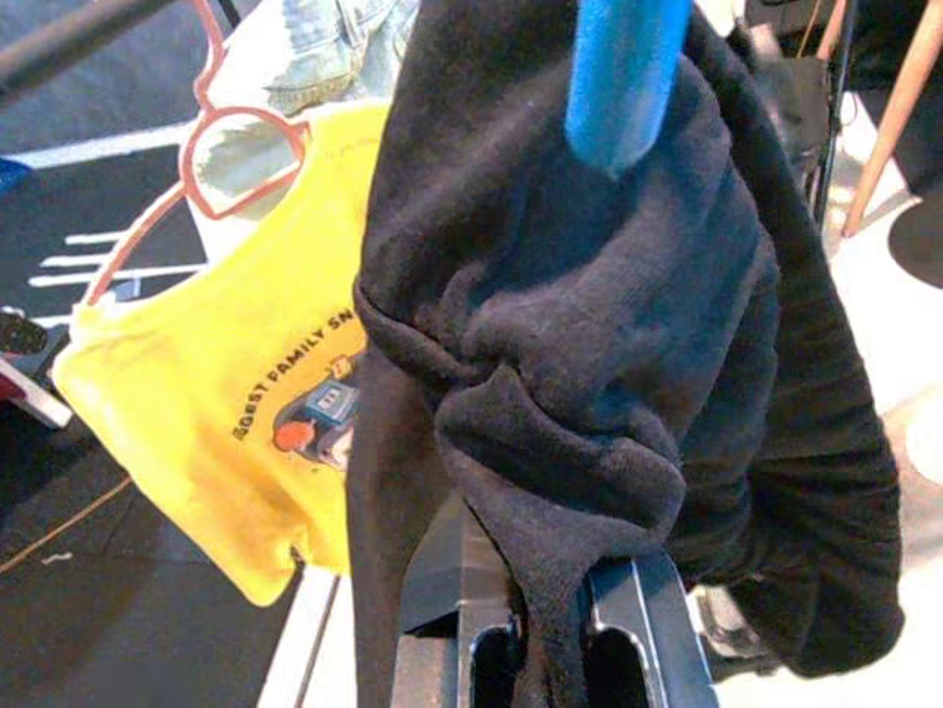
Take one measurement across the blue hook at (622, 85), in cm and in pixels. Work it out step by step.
Actual size ~ 1.2 cm
Opposite edges: (571, 79), (670, 92)
Size in pixels = sqrt((670 - 571)**2 + (92 - 79)**2) = 100 px
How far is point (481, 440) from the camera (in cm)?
7.6
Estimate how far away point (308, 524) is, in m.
0.55
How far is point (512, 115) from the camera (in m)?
0.08
